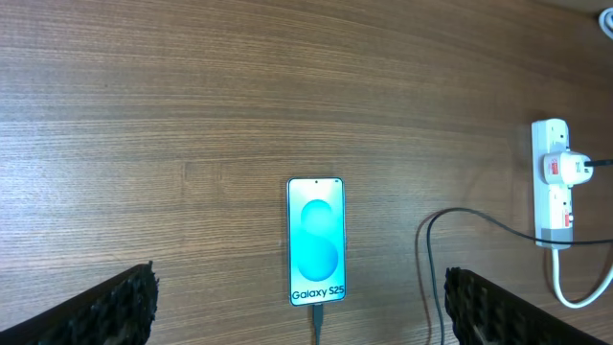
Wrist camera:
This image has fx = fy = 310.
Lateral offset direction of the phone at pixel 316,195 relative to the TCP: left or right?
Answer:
Confirmed: right.
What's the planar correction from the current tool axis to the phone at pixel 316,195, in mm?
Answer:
You'd move 11mm right and 112mm down.
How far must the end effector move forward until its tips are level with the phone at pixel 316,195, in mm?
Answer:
247mm forward.
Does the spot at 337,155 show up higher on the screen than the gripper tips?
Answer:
Yes.
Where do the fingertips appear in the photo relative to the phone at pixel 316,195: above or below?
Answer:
In the photo, the fingertips are below the phone at pixel 316,195.
